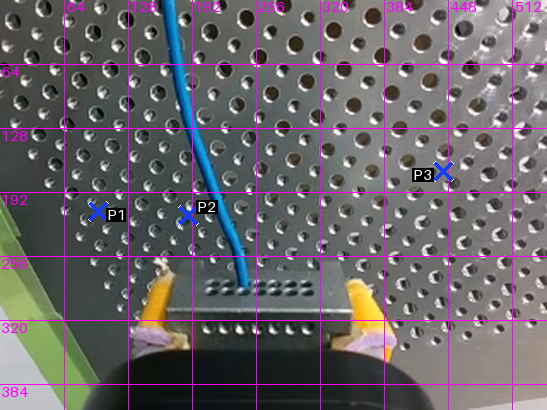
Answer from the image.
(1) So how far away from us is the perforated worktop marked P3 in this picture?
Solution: It's about 29.3cm away.
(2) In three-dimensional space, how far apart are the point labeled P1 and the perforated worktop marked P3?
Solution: 21.0cm or so.
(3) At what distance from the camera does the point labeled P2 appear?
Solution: Roughly 32.0cm.
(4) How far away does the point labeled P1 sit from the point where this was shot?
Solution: Close to 32.3cm.
